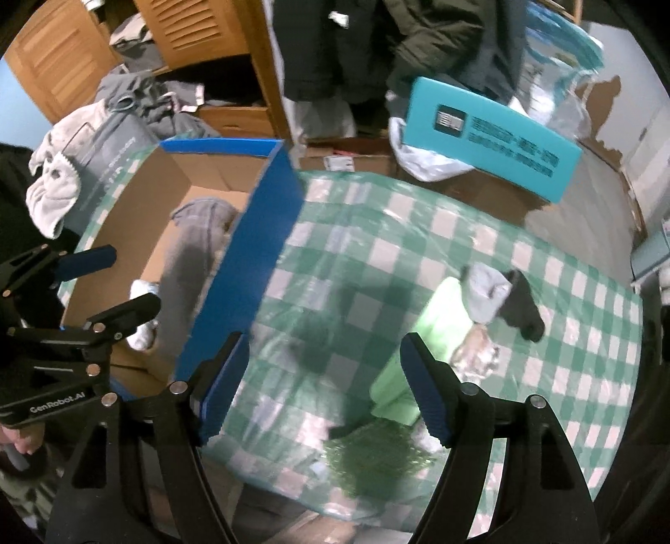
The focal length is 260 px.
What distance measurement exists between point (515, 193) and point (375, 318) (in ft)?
1.382

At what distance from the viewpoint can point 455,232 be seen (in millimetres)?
292

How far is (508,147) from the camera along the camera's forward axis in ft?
1.077

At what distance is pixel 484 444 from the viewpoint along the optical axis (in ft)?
0.154

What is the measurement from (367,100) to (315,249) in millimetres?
373

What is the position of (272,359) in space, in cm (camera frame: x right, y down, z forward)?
(-5.5, 9.5, 26.1)

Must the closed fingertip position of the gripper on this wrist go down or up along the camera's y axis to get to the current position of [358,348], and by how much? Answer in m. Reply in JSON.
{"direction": "down", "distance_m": 0.045}

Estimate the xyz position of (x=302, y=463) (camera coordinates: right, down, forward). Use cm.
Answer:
(-2.3, 20.1, 21.3)

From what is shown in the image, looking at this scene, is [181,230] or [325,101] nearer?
[181,230]

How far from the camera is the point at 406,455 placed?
201 mm

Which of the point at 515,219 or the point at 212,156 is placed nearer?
the point at 212,156

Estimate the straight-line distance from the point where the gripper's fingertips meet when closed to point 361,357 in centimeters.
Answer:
14.5

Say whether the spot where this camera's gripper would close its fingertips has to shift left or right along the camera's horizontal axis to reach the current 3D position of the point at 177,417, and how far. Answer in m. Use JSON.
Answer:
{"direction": "left", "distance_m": 0.044}

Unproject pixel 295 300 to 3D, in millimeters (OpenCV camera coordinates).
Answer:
(-32, 33, 284)

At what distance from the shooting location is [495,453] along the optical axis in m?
0.195

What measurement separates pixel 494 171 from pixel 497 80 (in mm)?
177

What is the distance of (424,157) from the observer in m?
0.413

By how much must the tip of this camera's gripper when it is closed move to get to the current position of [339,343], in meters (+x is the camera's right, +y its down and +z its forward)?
(0.015, 0.039, 0.132)

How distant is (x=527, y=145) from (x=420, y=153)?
0.209 metres

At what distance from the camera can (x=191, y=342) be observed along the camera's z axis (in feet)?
0.583

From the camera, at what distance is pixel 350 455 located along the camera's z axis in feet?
0.646

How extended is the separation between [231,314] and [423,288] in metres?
0.209

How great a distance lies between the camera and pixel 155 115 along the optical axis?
2.186ft

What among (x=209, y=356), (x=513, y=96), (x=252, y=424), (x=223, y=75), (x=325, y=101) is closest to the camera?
(x=209, y=356)

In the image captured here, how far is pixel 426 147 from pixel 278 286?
1.167 feet

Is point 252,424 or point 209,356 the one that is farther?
point 252,424

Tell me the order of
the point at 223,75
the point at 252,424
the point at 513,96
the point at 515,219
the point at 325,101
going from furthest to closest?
1. the point at 223,75
2. the point at 325,101
3. the point at 515,219
4. the point at 513,96
5. the point at 252,424
